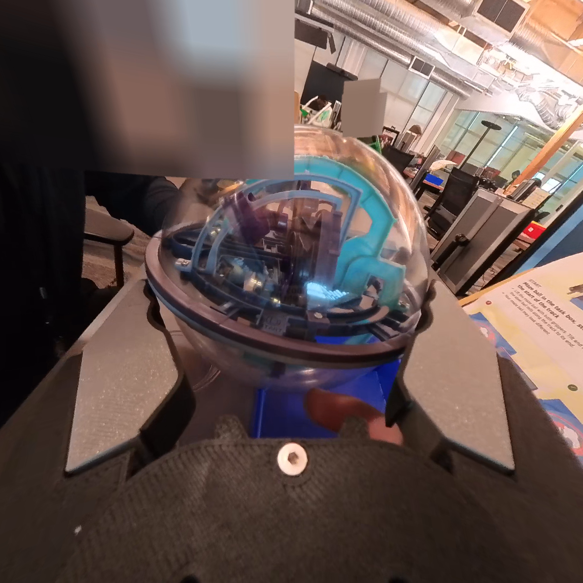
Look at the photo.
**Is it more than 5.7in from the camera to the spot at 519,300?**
yes

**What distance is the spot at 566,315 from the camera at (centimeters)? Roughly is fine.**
Approximately 28cm.

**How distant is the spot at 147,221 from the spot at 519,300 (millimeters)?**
Just about 577mm.

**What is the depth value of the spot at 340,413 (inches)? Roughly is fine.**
Approximately 5in.

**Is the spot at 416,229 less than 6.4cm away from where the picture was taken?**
no

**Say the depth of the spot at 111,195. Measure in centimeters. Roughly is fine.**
Looks like 42cm.

